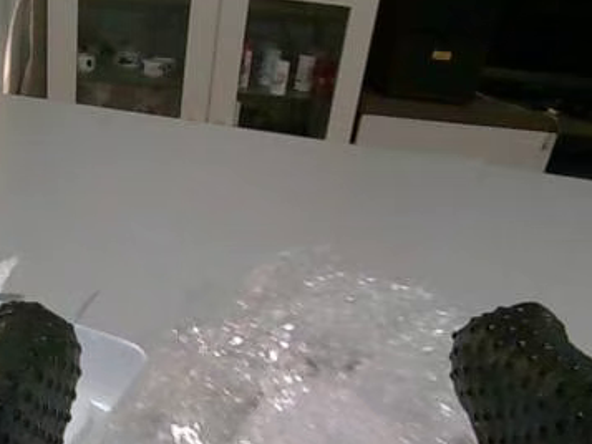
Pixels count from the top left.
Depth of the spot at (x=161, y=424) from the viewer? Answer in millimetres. Roughly 229 mm.
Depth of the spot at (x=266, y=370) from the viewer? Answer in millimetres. Roughly 262 mm.
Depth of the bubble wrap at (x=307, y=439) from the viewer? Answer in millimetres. Roughly 219 mm.
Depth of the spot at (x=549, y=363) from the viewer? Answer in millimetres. Roughly 83 mm.
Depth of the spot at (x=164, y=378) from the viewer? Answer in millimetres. Roughly 252 mm.
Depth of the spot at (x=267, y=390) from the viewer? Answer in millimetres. Roughly 247 mm.
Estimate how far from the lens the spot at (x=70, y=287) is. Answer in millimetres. Roughly 312 mm.
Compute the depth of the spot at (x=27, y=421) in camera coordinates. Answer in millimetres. Roughly 72 mm.
